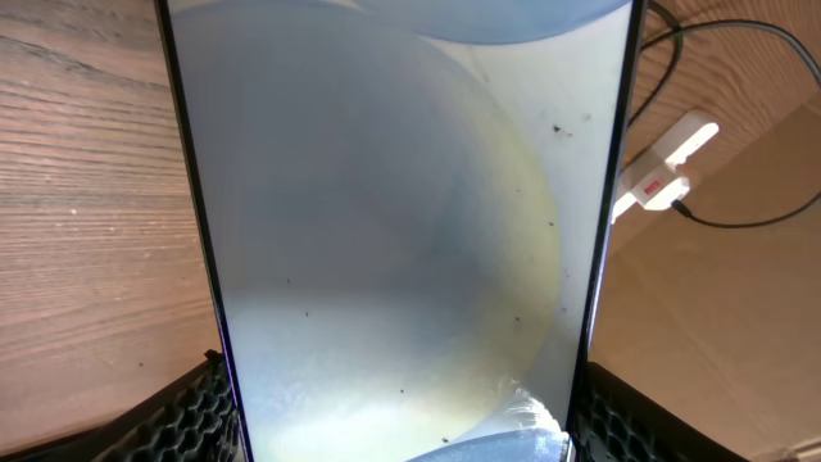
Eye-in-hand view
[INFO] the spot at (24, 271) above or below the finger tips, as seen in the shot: above
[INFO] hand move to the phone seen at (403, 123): 0.00 meters to the left, 0.06 meters up, 0.01 meters forward
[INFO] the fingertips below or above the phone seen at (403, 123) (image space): below
